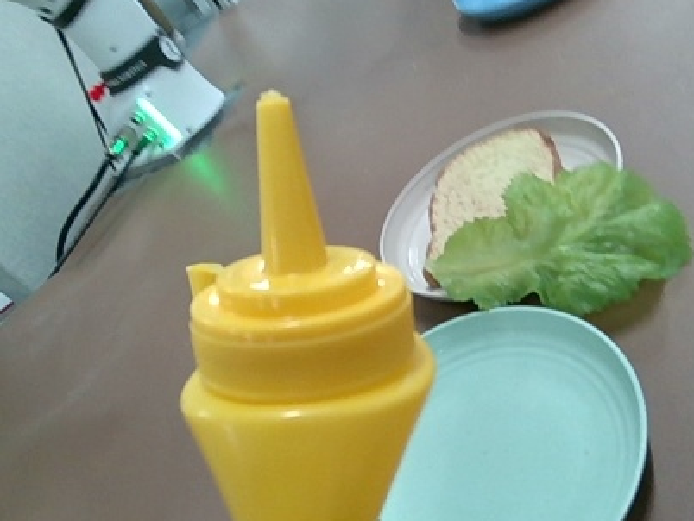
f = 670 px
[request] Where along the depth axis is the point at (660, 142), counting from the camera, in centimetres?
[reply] Relative to the camera, the point at (660, 142) sits at a depth of 49.7 centimetres.
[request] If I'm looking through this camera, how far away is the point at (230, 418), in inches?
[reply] The depth of the point at (230, 418) is 4.5 inches.
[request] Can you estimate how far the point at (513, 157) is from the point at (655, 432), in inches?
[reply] The distance from the point at (655, 432) to the point at (513, 157) is 10.5 inches.
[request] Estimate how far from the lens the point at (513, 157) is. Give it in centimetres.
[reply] In this image, the depth of the point at (513, 157) is roughly 53.8 centimetres.
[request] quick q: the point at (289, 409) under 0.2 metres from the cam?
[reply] Yes.
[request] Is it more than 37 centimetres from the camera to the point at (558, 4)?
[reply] Yes.
